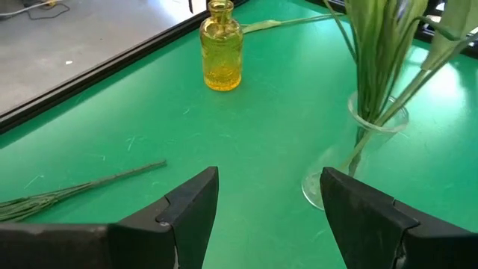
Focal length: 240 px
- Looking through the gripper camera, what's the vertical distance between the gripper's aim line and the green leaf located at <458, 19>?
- 7.3 centimeters up
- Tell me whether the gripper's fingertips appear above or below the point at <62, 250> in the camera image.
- Above
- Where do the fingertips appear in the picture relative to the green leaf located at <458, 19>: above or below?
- Below
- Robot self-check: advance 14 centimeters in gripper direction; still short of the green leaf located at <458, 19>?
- No
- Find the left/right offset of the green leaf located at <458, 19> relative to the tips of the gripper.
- 12.1 centimeters to the right
